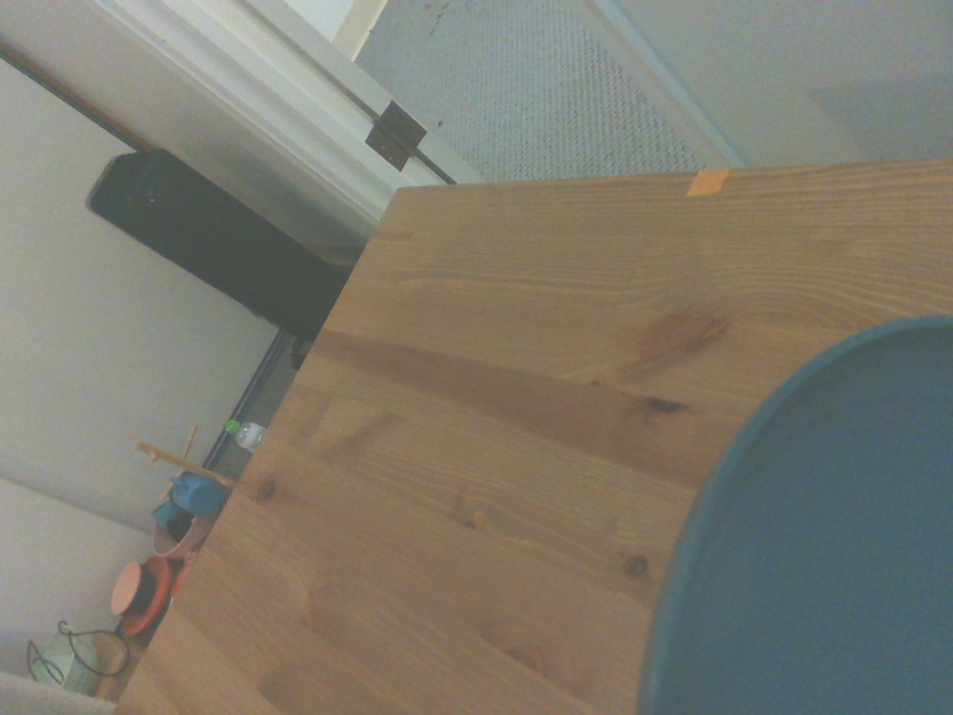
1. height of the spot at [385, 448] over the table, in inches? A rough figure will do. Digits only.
0
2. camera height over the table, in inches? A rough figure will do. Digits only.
13
